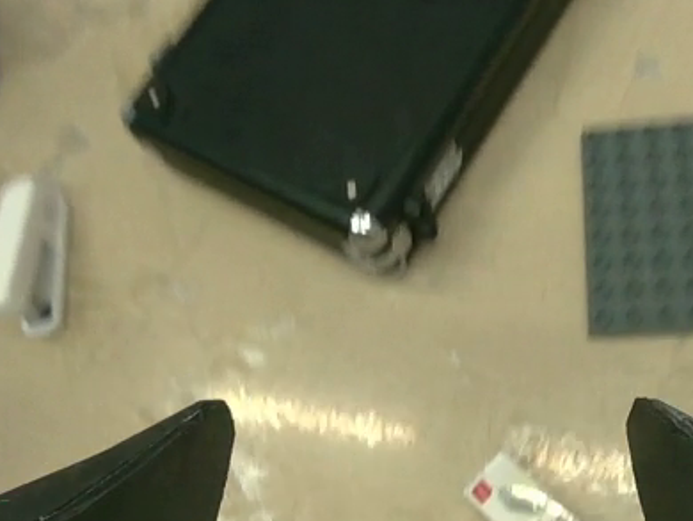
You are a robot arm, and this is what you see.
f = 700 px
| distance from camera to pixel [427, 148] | 38.4 centimeters |
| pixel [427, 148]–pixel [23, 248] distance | 27.5 centimeters |
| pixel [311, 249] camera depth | 45.2 centimeters |
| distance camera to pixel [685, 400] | 33.7 centimeters |
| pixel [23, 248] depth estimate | 48.2 centimeters |
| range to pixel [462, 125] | 39.5 centimeters |
